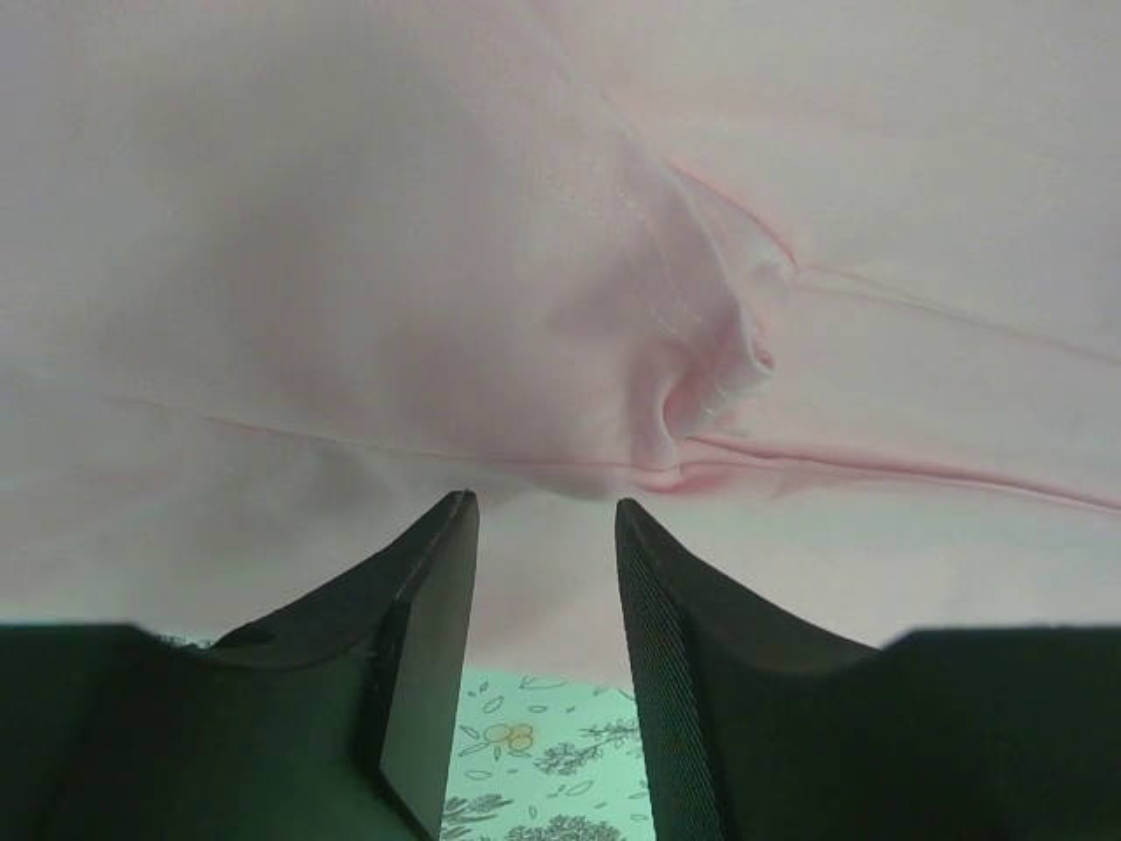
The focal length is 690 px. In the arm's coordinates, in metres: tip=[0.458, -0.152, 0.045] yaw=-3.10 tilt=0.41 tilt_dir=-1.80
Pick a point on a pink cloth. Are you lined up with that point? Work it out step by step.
Pink cloth: at (757, 267)
Going straight down, the gripper lands at: (527, 443)
Error right in the picture ≈ 0.054 m
Error up in the picture ≈ 0.045 m
Picture right, in the arm's axes = (cos(yaw), sin(yaw)) = (cos(-3.10), sin(-3.10)) = (-0.999, -0.042)
Picture up, in the arm's axes = (-sin(yaw), cos(yaw)) = (0.042, -0.999)
Move = error right · picture right + error up · picture up = 0.054 · (-0.999, -0.042) + 0.045 · (0.042, -0.999) = (-0.052, -0.047) m
Target = tip + move = (0.458, -0.152) + (-0.052, -0.047) = (0.406, -0.199) m
Length of the move = √((-0.052)² + (-0.047)²) = 0.070 m
Lined up (within 0.02 m)? 0.070 ≥ 0.02, so no
